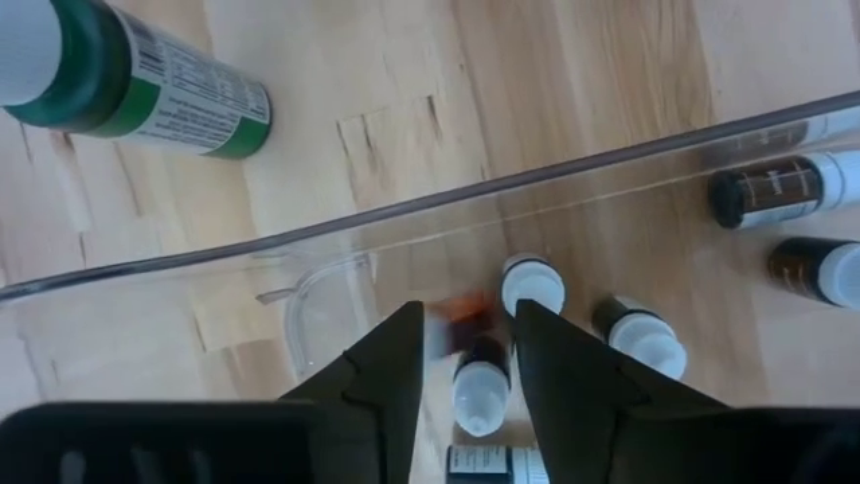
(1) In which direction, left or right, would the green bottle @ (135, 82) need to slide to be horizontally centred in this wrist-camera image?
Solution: right
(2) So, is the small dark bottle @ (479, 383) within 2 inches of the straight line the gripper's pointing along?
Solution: Yes.
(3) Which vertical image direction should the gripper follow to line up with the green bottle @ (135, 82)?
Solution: up
